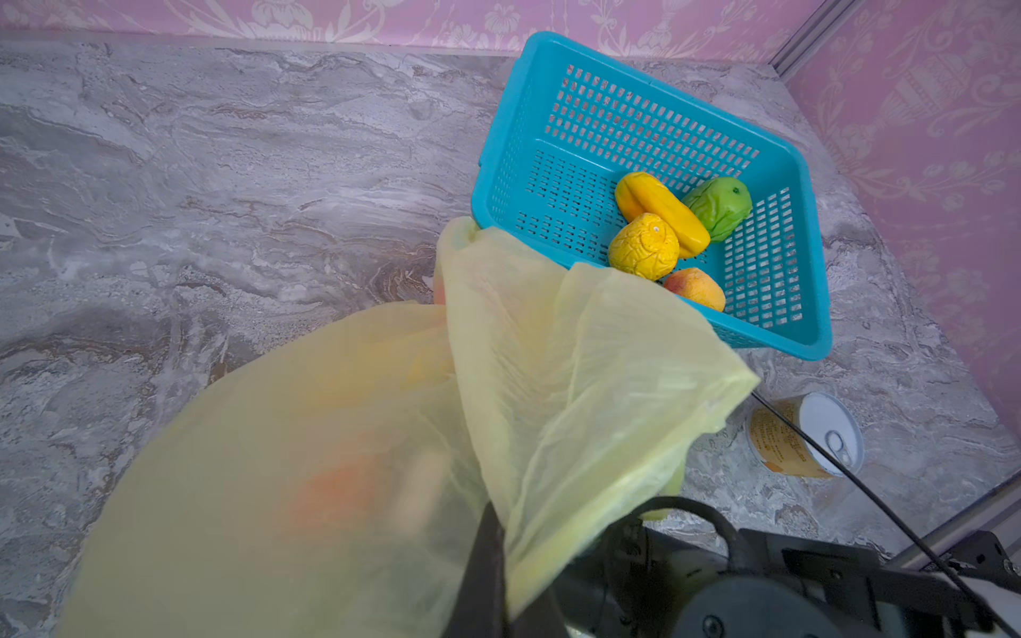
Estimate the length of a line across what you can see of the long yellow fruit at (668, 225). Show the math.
True span ≈ 12.5 cm
Edge pixels: (621, 179), (699, 254)
Span in pixels = √((699 − 621)² + (254 − 179)²) = 108 px
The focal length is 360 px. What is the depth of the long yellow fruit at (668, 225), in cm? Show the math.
Distance = focal length × true span ÷ span in pixels = 360 × 12.5 ÷ 108 = 41.7 cm
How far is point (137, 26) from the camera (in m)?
0.405
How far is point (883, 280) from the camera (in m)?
0.549
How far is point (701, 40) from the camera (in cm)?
63.3
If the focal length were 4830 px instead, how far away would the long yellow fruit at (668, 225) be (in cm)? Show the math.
Distance = focal length × true span ÷ span in pixels = 4830 × 12.5 ÷ 108 = 559.0 cm
